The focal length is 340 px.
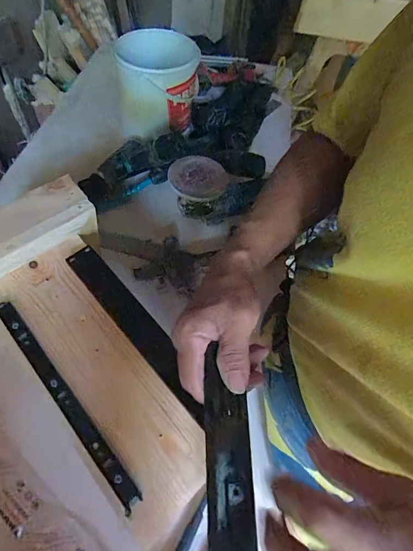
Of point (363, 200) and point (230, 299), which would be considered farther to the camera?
point (230, 299)

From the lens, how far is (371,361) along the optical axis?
0.252m

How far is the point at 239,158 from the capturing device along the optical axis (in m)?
0.682

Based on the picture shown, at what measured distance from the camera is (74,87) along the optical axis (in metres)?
0.870

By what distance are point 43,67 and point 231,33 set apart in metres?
1.210

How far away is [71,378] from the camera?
35.4 centimetres

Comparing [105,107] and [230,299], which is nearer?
[230,299]

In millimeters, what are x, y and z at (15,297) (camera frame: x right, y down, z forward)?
(-221, 25, 381)

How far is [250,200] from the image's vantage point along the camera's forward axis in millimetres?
668

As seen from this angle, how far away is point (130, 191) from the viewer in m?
0.688

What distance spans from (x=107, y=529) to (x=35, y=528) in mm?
80

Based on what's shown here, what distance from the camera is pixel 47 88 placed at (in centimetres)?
102.3

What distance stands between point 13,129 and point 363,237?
1.232 m

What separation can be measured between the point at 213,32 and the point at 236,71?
1409 millimetres

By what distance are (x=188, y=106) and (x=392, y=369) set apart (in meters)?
0.664

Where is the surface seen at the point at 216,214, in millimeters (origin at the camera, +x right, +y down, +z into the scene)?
(19, -119, 649)

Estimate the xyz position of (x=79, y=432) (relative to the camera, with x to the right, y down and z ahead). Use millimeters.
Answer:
(-124, 151, 335)

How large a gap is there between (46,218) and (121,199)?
311 millimetres

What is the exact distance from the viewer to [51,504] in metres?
0.405

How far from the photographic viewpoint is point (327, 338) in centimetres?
29.1

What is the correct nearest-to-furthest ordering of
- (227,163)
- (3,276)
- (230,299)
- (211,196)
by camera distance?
1. (230,299)
2. (3,276)
3. (211,196)
4. (227,163)

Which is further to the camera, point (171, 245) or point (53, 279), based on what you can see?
point (171, 245)

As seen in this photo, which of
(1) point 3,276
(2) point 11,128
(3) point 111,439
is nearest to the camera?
(3) point 111,439
